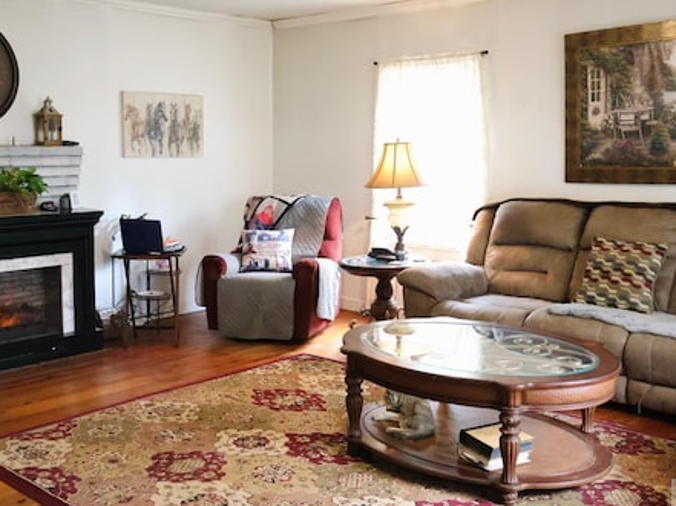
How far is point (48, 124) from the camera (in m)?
5.332
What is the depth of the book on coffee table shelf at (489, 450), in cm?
318.4
